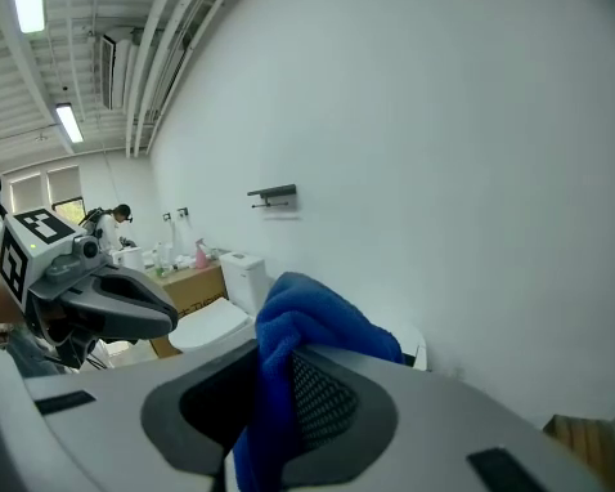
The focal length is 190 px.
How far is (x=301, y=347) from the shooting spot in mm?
94

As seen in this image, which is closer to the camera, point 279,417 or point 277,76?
point 279,417

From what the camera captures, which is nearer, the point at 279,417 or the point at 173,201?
the point at 279,417

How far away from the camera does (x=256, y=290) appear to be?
3.367 ft

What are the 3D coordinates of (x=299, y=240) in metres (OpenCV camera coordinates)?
(-0.044, -0.031, 1.034)

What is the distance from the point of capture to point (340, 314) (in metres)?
0.106

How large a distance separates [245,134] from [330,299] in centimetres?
129.7

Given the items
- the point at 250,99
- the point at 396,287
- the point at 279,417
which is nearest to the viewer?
the point at 279,417

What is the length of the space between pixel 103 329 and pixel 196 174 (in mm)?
2025

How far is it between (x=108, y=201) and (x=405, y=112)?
4.965 meters

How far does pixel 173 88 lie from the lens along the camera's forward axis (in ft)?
4.924

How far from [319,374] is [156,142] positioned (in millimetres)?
4166

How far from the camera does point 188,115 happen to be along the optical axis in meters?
1.557

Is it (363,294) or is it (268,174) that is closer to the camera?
(363,294)

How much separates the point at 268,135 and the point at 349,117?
1.602ft

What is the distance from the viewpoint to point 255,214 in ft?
4.020

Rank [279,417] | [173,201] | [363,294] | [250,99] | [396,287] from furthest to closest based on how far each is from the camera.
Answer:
[173,201] → [250,99] → [363,294] → [396,287] → [279,417]

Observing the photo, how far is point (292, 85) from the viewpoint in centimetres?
79.2

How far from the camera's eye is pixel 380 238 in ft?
2.471

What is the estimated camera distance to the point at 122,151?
9.325 feet

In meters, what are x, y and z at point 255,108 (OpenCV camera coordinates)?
(-0.285, -0.813, 0.984)

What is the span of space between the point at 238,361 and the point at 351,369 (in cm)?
4.8

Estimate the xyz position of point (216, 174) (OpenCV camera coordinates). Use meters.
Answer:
(-0.731, -0.594, 1.434)
